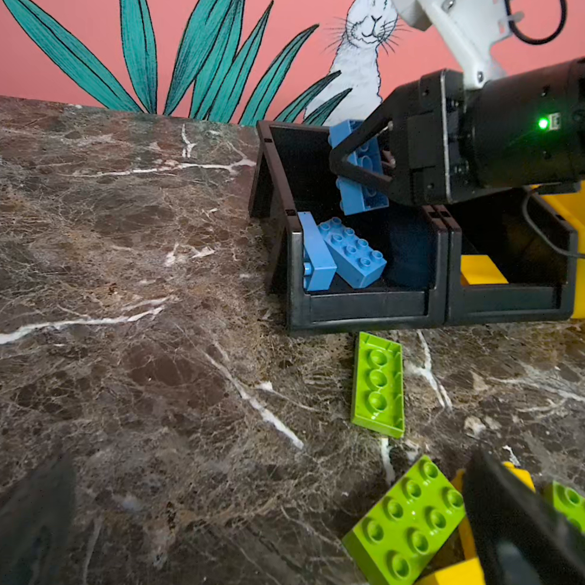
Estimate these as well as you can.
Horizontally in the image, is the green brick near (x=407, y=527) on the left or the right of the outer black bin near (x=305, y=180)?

Right.

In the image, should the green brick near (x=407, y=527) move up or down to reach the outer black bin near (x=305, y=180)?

Up.

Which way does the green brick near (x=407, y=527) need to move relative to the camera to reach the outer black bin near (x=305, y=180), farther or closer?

Farther.

